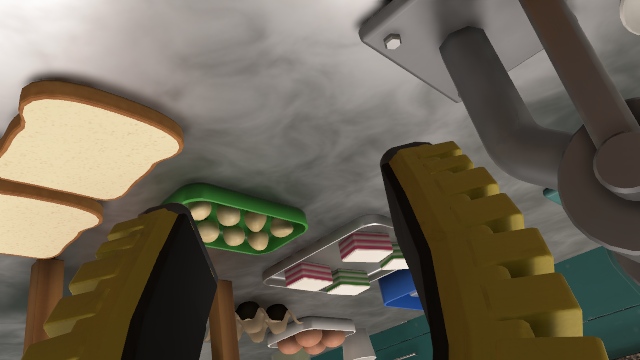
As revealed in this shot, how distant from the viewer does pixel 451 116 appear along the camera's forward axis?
436mm

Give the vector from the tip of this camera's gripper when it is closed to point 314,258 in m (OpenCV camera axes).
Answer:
(0.000, 0.087, 0.522)

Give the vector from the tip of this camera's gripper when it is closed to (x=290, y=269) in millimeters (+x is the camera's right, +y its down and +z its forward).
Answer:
(-31, 102, 522)

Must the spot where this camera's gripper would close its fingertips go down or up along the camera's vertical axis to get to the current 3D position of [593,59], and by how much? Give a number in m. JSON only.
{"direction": "up", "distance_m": 0.062}

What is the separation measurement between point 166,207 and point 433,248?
2.93 inches

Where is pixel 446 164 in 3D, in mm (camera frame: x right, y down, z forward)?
(29, -4, 118)

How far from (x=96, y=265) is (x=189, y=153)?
0.30 m

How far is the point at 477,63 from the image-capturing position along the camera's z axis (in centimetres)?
31.2

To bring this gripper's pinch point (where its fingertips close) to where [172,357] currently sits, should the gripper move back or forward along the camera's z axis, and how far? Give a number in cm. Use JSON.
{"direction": "back", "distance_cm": 3.1}

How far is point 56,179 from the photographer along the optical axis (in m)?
0.39

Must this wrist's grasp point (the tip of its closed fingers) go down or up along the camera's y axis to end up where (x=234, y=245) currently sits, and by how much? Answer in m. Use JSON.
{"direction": "down", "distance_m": 0.053}

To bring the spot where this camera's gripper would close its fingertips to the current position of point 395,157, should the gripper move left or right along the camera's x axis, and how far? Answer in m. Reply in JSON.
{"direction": "right", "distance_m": 0.026}

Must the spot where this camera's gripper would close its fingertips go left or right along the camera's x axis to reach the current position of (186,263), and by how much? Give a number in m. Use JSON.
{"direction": "left", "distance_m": 0.027}

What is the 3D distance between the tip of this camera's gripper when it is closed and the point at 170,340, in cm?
4.4

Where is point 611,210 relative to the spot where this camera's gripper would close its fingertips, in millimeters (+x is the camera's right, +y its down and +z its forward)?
(121, -1, 63)

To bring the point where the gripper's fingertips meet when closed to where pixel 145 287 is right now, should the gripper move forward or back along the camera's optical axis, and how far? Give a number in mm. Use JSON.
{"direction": "back", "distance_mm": 31}

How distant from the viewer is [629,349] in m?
1.73

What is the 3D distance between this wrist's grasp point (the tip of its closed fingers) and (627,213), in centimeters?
13.8

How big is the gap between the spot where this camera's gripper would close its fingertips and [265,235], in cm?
41.1

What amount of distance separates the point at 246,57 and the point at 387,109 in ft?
0.43
